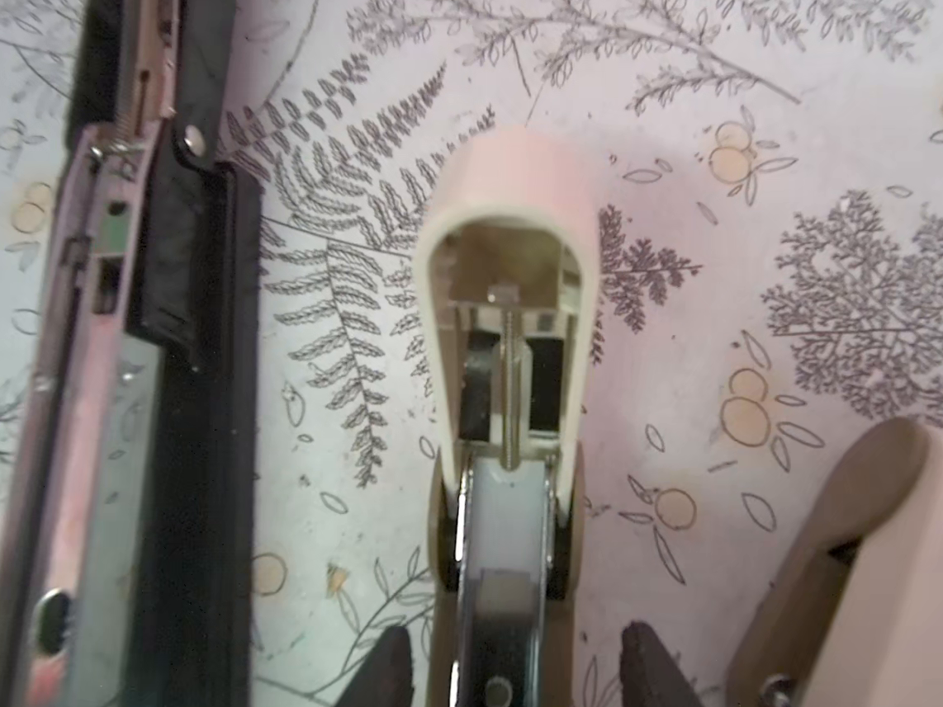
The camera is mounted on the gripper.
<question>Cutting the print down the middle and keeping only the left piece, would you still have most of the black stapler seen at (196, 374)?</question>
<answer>Yes.</answer>
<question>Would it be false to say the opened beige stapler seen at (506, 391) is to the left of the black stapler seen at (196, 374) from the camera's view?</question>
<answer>Yes.</answer>
